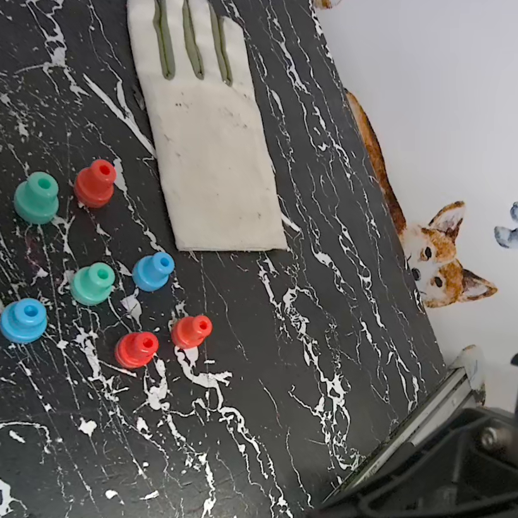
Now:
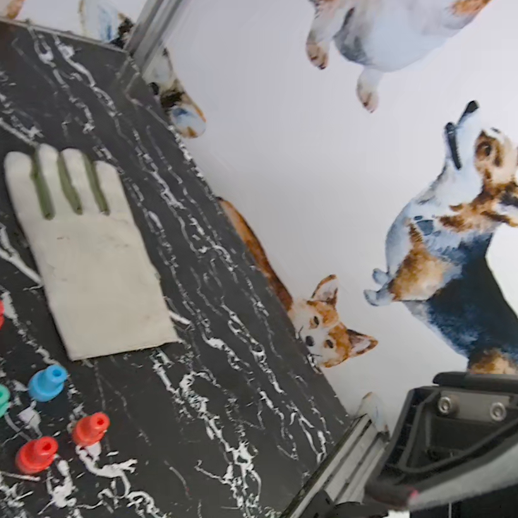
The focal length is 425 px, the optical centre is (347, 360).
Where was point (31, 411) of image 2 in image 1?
[133, 300]
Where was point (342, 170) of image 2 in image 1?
[504, 68]
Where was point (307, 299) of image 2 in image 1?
[422, 226]
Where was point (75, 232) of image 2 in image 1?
[194, 100]
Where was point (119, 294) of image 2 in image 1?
[232, 182]
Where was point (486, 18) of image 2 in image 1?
out of view
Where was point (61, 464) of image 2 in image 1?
[158, 364]
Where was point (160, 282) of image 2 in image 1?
[274, 177]
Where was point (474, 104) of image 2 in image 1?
out of view
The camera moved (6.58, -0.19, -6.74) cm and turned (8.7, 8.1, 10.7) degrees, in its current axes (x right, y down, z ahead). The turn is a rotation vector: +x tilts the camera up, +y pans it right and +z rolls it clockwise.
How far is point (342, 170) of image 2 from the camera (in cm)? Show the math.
Same point in image 1: (504, 68)
Lens distortion: small, but non-square pixels can throw off triangulation
Depth ≈ 66.2 cm
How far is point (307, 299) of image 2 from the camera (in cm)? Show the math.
Same point in image 1: (422, 226)
Lens distortion: small, but non-square pixels can throw off triangulation
Depth ≈ 77.2 cm
